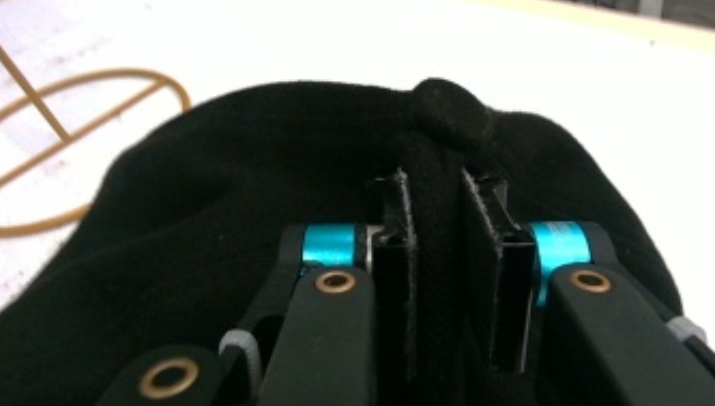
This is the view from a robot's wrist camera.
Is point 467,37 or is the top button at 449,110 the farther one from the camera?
Point 467,37

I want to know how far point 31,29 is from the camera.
44.8 cm

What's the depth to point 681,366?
5.2 cm

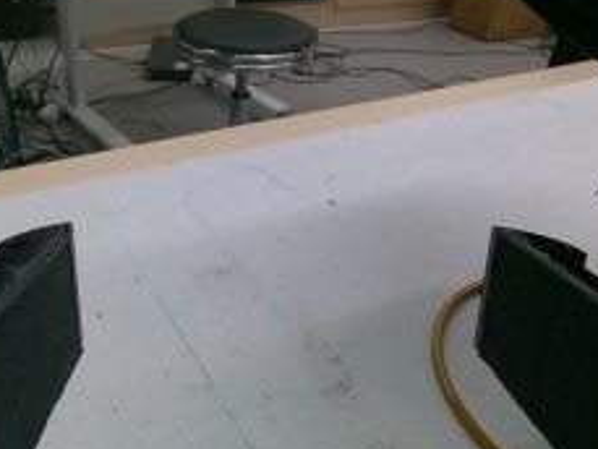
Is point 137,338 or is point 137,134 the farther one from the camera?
Point 137,134

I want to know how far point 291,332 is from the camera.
29.4 cm

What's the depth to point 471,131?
52.0 cm

